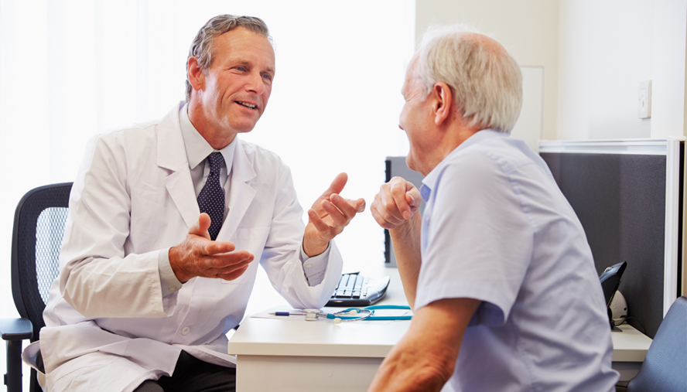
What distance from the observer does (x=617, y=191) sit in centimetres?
136

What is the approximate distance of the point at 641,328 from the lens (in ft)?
3.97

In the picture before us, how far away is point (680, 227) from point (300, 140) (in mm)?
1890

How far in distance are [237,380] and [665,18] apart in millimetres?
1244

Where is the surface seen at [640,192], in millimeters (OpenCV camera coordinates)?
(721, -9, 1236)

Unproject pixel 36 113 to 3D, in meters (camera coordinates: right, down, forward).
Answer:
(-1.53, -0.41, 2.54)

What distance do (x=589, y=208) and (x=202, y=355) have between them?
1.21 meters

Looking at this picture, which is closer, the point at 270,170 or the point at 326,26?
the point at 270,170

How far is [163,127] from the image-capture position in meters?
1.43

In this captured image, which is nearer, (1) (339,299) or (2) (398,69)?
(1) (339,299)

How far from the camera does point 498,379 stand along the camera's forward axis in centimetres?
72

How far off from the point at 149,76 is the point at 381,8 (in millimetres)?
1239

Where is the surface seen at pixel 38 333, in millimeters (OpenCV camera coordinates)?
(-873, 394, 1455)

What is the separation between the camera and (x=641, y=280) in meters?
1.23

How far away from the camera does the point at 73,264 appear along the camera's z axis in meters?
1.18

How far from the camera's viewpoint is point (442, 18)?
2123 mm

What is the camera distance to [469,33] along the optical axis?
0.86 m

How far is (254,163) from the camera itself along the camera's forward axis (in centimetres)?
154

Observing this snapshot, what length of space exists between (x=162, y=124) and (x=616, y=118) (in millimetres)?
1369

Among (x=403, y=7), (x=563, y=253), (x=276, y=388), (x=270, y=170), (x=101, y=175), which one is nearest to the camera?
(x=563, y=253)

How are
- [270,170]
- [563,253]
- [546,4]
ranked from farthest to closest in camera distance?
1. [546,4]
2. [270,170]
3. [563,253]

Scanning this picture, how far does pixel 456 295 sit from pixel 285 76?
2.20m

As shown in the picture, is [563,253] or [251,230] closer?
[563,253]
